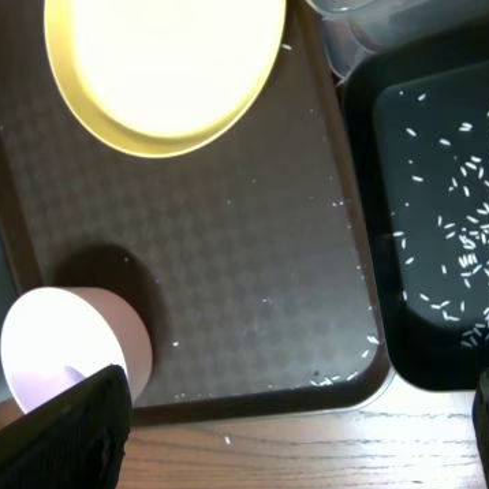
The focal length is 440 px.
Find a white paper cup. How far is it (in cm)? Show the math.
Pixel: (74, 328)
Opposite edges: (2, 354), (147, 335)
Apparent size = sqrt((147 - 2)^2 + (354 - 335)^2) = 146 px
Physical size: about 11.3 cm
Distance = focal length * physical size / apparent size = 440 * 11.3 / 146 = 34.1 cm
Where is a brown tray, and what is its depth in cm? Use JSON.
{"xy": [216, 231], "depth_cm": 31.8}
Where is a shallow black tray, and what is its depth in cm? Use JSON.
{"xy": [469, 67], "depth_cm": 25.1}
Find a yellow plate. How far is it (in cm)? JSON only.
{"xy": [161, 62], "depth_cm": 31.1}
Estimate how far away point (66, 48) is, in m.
0.323
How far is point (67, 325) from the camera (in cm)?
35.9
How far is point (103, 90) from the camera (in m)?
0.328
